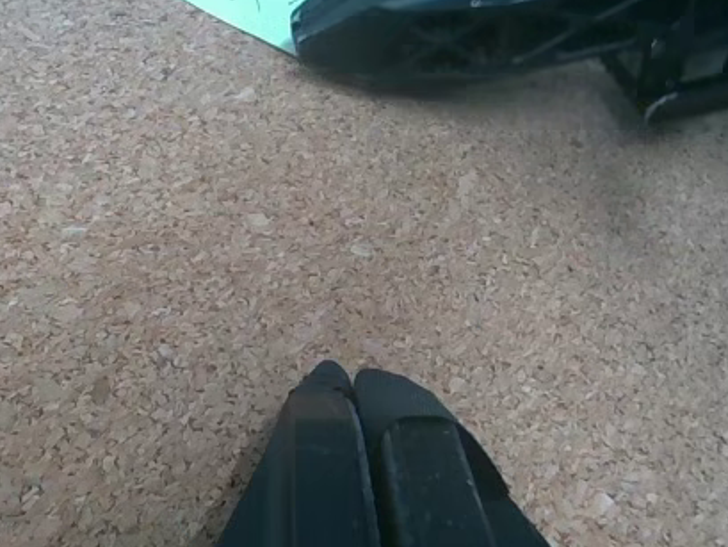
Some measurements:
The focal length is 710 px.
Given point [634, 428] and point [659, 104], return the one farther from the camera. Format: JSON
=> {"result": "point [659, 104]"}
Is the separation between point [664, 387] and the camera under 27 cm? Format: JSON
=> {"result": true}
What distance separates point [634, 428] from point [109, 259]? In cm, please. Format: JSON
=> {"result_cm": 9.1}
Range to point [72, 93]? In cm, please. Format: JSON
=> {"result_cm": 13.4}
